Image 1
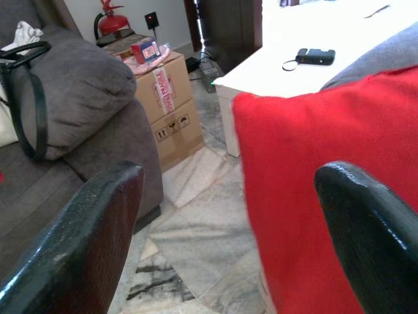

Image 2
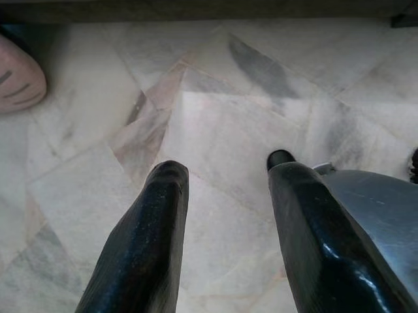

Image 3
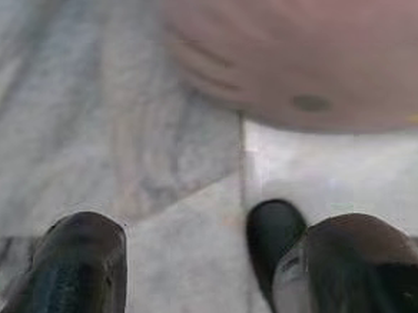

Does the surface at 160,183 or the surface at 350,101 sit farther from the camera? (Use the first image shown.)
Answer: surface at 160,183
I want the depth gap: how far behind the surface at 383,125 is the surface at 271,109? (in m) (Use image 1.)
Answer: 0.085
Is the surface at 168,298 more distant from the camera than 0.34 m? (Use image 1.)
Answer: Yes
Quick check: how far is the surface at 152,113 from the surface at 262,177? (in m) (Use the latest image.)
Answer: 0.135
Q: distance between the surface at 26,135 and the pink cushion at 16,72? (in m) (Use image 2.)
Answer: 0.188
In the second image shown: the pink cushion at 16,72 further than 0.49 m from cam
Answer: Yes
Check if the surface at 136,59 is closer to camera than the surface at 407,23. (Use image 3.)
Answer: No
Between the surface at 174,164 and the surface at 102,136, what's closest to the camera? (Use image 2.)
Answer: surface at 174,164
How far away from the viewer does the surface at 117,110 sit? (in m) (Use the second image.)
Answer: 0.712
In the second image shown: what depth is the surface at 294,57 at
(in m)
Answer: 0.613
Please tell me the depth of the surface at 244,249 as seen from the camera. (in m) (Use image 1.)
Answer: 0.810
